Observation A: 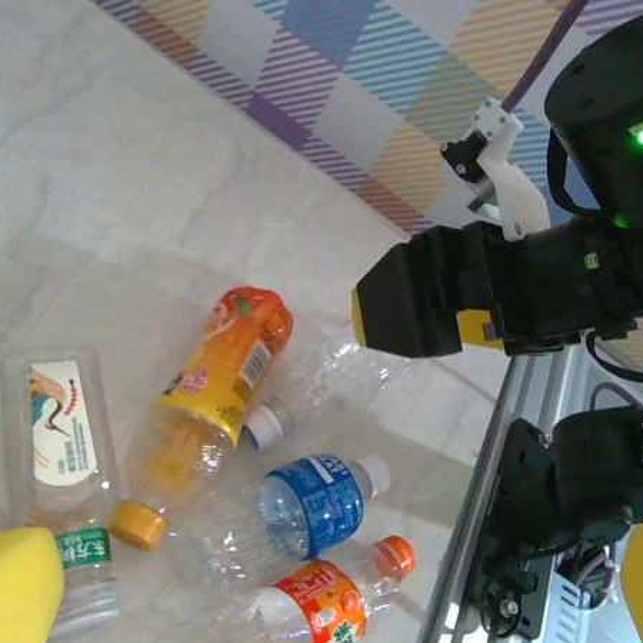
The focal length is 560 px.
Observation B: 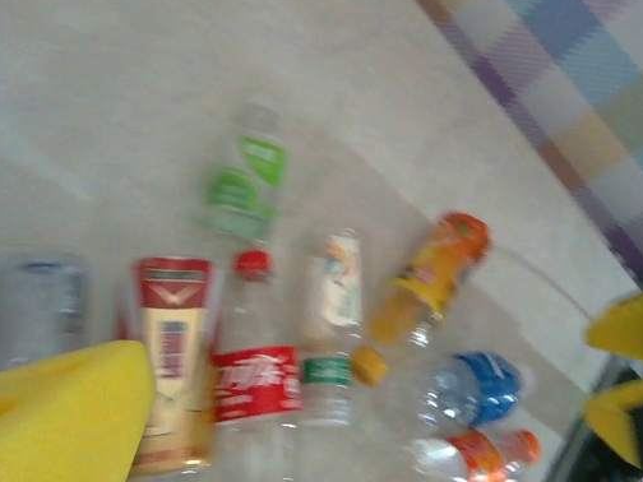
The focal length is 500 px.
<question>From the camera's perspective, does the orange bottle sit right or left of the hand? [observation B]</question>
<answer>Right</answer>
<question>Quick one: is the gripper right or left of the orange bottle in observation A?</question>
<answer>Right</answer>
